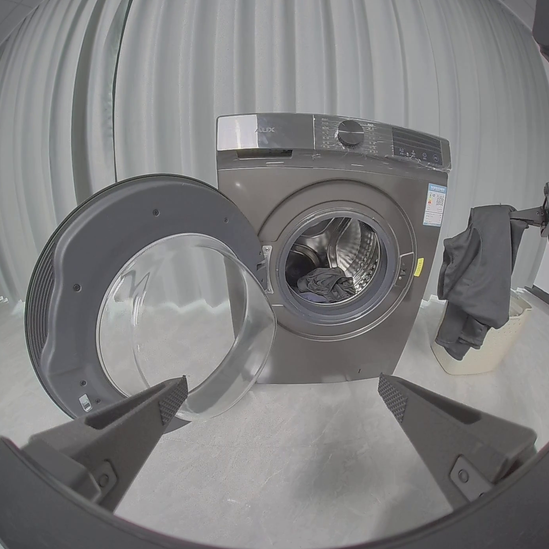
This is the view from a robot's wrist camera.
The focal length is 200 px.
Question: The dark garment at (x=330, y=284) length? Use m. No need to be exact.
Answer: 0.20

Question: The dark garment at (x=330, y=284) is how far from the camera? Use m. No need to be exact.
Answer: 0.69

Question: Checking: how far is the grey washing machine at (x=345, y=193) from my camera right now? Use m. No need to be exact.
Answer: 0.46

